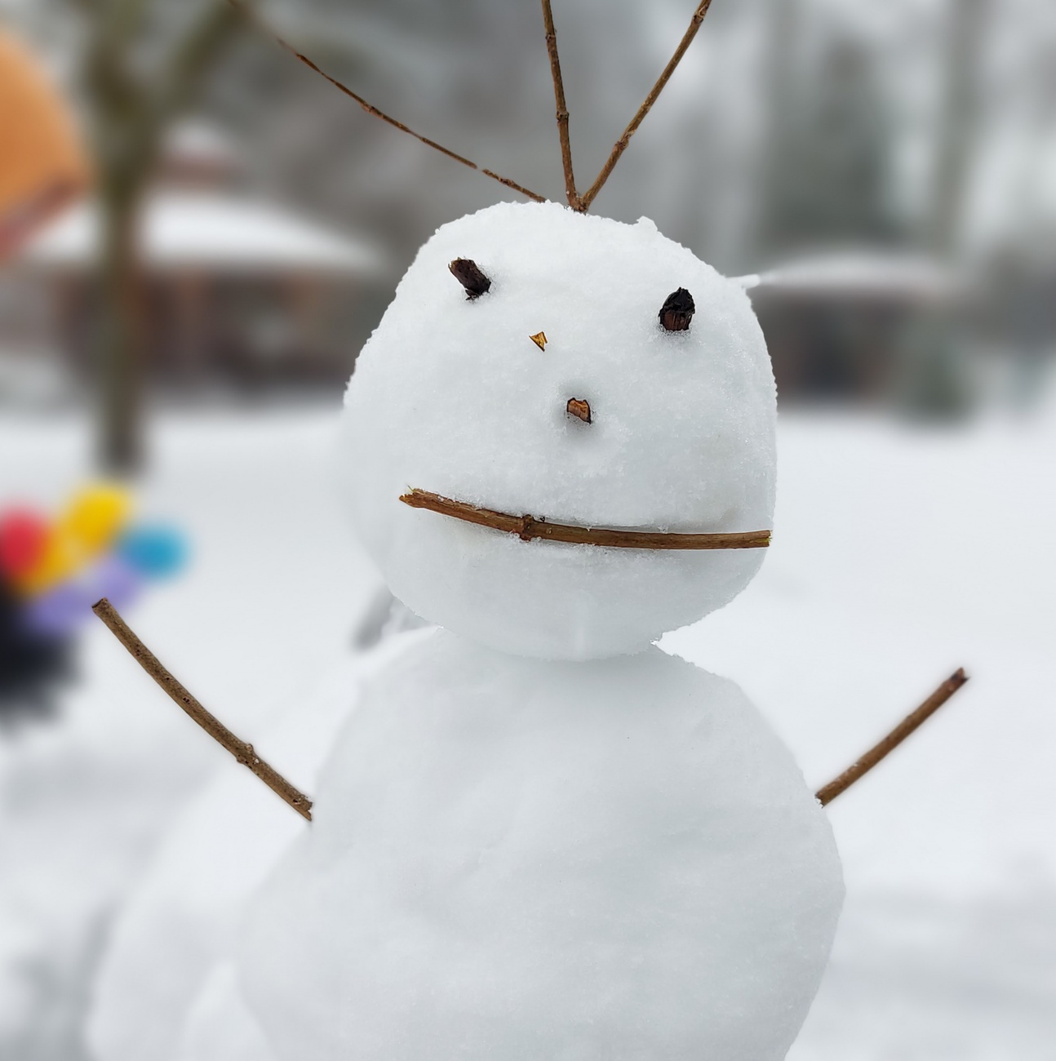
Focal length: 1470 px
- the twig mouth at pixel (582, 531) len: 169 mm.
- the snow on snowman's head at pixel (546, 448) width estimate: 215 mm.
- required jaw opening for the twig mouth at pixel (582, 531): 7 mm.
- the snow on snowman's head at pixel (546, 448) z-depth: 678 mm.
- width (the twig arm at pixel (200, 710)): 8 mm.
